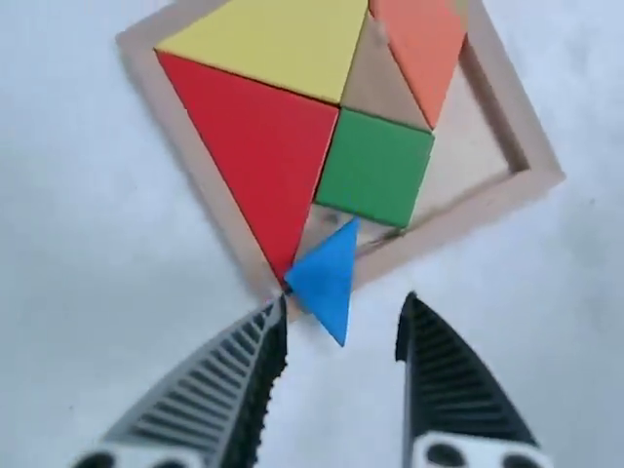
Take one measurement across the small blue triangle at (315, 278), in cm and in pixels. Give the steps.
Physical size ≈ 2.3 cm
Edge pixels: (286, 275), (352, 282)
Size in the image = √((352 - 286)² + (282 - 275)²) = 66 px
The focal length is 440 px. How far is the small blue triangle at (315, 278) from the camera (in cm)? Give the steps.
Distance from the camera = focal length × physical size / size in the image = 440 × 2.3 / 66 = 15.3 cm
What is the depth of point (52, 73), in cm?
16.1
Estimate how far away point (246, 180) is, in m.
0.157
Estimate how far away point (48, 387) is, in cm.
18.6
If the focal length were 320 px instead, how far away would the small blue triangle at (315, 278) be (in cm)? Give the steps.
Distance from the camera = focal length × physical size / size in the image = 320 × 2.3 / 66 = 11.2 cm
